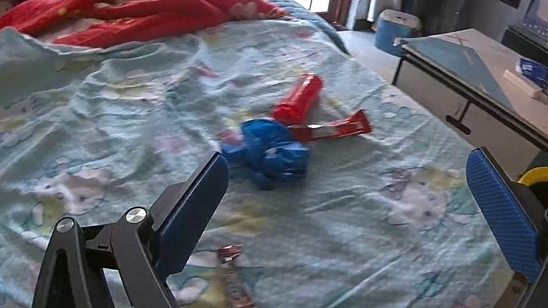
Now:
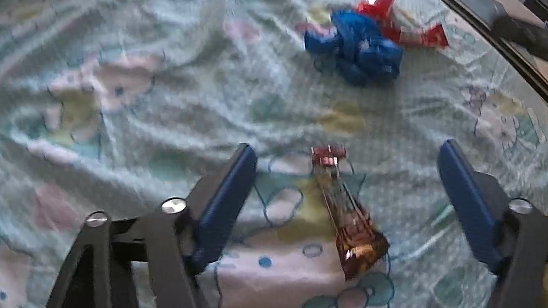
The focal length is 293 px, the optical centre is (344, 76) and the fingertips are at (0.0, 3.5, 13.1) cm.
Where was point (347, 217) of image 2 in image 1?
[235, 302]
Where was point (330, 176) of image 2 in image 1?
[226, 270]
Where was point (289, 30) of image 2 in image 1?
[211, 140]
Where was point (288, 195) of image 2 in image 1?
[196, 283]
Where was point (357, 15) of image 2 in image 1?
[268, 121]
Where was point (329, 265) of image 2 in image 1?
out of view
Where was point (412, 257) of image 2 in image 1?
out of view
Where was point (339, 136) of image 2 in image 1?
[243, 236]
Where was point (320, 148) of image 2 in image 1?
[222, 247]
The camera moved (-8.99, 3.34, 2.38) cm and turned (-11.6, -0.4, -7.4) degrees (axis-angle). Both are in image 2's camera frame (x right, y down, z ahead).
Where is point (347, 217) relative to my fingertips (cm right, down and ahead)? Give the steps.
Same point in image 1: (235, 302)
Lens distortion: too large to triangulate
Estimated depth: about 14.6 cm
Right of the camera: about 0.2 cm
Down from the camera: about 7.6 cm
Offset = (right, down, depth) - fingertips = (0.2, 7.6, 14.6) - (0.0, 3.5, 13.1) = (0.2, 4.1, 1.5) cm
Would the fingertips close on that exact spot? no
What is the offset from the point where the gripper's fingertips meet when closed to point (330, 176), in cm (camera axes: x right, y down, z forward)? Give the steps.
Same point in image 1: (226, 270)
Lens distortion: too large to triangulate
Estimated depth: about 17.2 cm
Right of the camera: about -0.8 cm
Down from the camera: about 6.1 cm
Offset = (right, down, depth) - fingertips = (-0.8, 6.1, 17.2) - (0.0, 3.5, 13.1) = (-0.8, 2.6, 4.1) cm
Would the fingertips close on that exact spot? no
